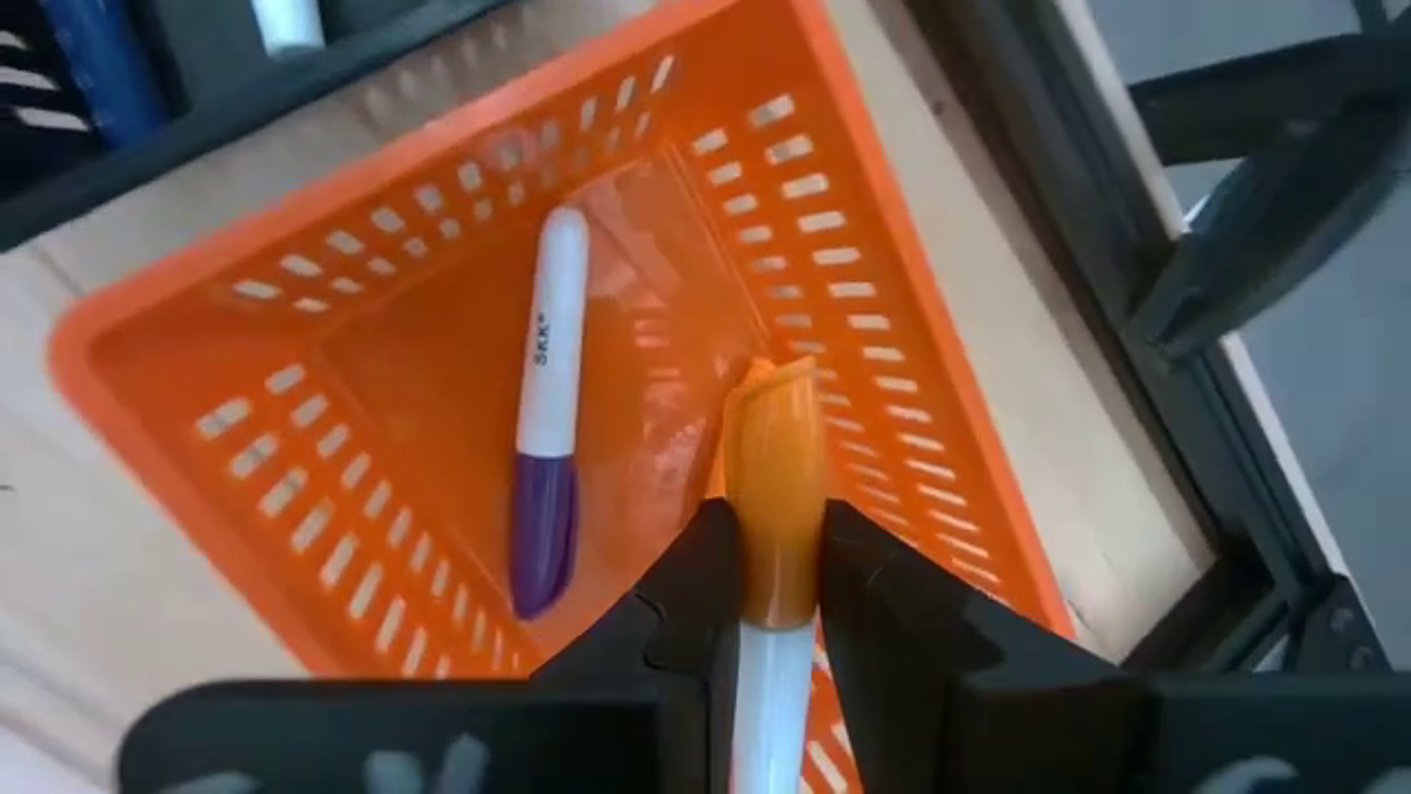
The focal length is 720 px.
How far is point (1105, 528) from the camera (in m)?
0.218
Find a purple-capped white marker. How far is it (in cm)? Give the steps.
Position in the image: (545, 477)
Edges: (539, 612), (562, 207)
Apparent size = sqrt((562 - 539)^2 + (612 - 207)^2) = 406 px
True size: about 8.8 cm
Distance from the camera = focal length * true size / apparent size = 720 * 8.8 / 406 = 15.6 cm
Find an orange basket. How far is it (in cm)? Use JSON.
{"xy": [287, 371], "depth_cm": 13.1}
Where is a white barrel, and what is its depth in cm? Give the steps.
Position in the image: (561, 276)
Edges: (544, 457), (564, 209)
Apparent size = sqrt((564 - 544)^2 + (457 - 209)^2) = 249 px
True size: about 5.2 cm
Distance from the camera = focal length * true size / apparent size = 720 * 5.2 / 249 = 15.0 cm
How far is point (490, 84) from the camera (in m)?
0.145
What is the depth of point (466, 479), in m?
0.157
